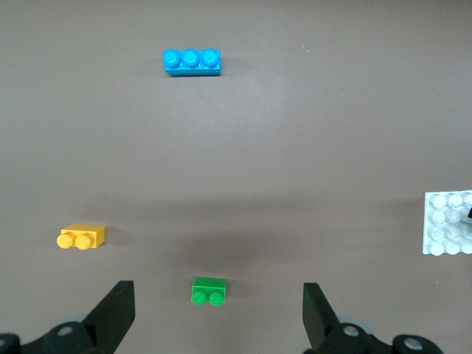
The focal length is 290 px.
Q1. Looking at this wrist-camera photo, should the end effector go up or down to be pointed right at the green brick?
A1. down

